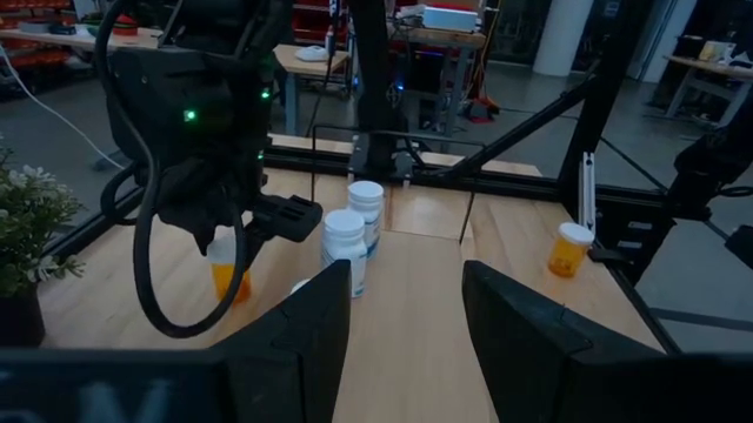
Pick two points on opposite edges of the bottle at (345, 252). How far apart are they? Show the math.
Actual span ~ 4.3 cm
Edge pixels: (321, 251), (365, 254)
Span in the image = sqrt((365 - 321)**2 + (254 - 251)**2) = 44 px
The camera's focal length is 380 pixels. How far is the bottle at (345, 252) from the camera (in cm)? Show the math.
Distance from the camera = focal length * actual span / span in the image = 380 * 4.3 / 44 = 37.1 cm
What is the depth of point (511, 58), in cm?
553.7
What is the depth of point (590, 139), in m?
0.685
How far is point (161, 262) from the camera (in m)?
0.483
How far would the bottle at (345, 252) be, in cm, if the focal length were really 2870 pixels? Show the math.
Distance from the camera = focal length * actual span / span in the image = 2870 * 4.3 / 44 = 280.5 cm
